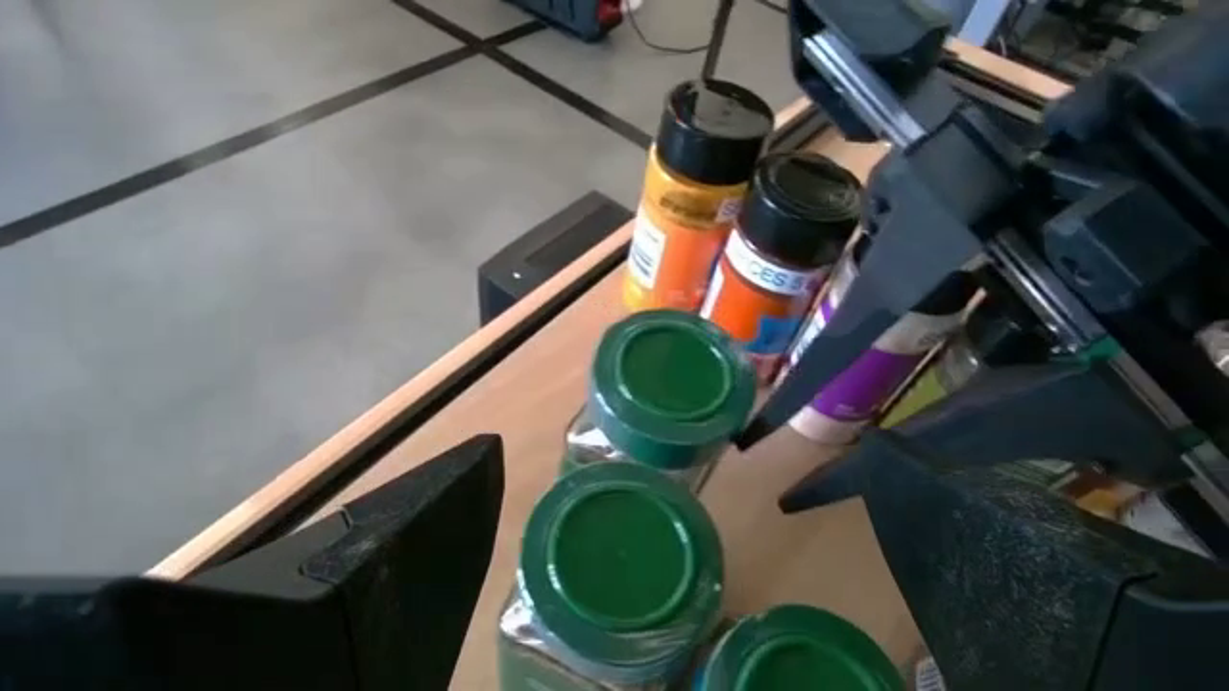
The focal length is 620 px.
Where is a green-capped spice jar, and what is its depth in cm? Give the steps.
Position in the image: (607, 620)
Edges: (517, 576), (722, 576)
Size in pixels = 722 - 517 = 205 px
Real size ≈ 4.3 cm
Depth = focal length * real size / size in pixels = 620 * 4.3 / 205 = 13.0 cm
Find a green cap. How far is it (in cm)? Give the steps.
Position in the image: (673, 377)
Edges: (598, 353), (743, 426)
Size in pixels = sqrt((743 - 598)^2 + (426 - 353)^2) = 162 px
Real size ≈ 4.2 cm
Depth = focal length * real size / size in pixels = 620 * 4.2 / 162 = 16.1 cm
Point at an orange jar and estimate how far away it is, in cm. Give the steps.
Position in the image: (795, 227)
Edges: (729, 238), (818, 283)
Size in pixels = sqrt((818 - 729)^2 + (283 - 238)^2) = 100 px
Real size ≈ 3.8 cm
Depth = focal length * real size / size in pixels = 620 * 3.8 / 100 = 23.6 cm
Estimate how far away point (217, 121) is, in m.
1.746
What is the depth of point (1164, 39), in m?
0.120
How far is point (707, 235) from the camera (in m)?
0.261
